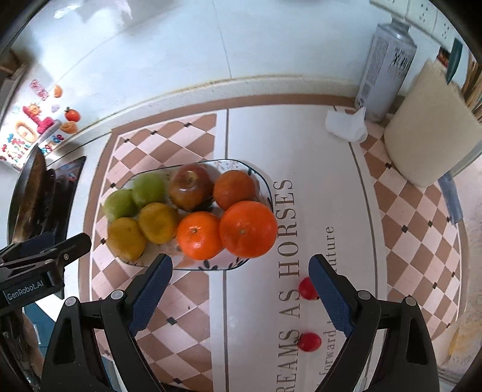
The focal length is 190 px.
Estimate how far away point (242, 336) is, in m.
0.211
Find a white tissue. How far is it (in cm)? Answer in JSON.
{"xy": [348, 127], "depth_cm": 28.1}
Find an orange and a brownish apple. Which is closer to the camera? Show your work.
Orange: at (248, 228), depth ≈ 18.5 cm
Brownish apple: at (191, 187), depth ≈ 22.6 cm
Comparison: 18.5 < 22.6
Closer to the camera: orange
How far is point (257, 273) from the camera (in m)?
0.239
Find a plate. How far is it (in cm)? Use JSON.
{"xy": [225, 260], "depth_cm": 23.0}
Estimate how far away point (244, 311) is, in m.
0.223
